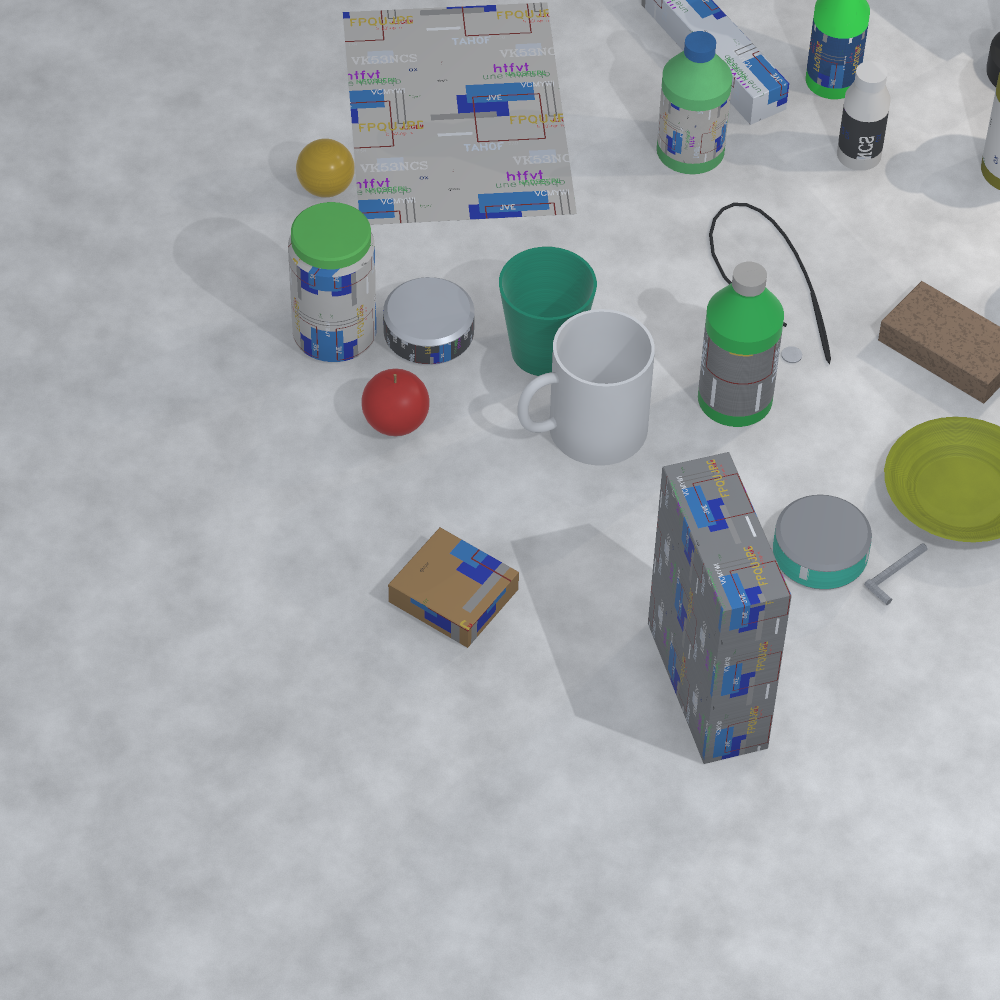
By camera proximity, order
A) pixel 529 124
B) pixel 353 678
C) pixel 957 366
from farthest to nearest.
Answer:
1. pixel 529 124
2. pixel 957 366
3. pixel 353 678

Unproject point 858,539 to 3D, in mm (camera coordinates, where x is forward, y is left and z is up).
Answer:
(2741, -315, -35)

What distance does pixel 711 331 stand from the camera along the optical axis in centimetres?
278.5

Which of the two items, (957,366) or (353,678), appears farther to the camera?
(957,366)

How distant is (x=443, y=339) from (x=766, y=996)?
714mm

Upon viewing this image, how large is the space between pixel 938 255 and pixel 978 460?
0.256 m

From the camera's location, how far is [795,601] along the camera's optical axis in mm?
2742

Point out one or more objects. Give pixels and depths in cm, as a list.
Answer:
- can (428, 320): 288.9 cm
- bottle (741, 349): 277.7 cm

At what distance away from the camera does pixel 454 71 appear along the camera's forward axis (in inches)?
123.62

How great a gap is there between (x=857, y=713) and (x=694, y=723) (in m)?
0.146

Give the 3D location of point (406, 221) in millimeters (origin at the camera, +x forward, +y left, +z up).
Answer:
(3013, 90, 269)

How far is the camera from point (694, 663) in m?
2.589

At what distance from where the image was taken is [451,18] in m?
3.187

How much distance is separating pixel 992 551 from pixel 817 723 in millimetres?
250

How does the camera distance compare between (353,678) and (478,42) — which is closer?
(353,678)

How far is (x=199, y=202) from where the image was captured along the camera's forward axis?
3.024m

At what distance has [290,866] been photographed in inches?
101.08

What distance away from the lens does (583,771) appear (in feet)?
8.626
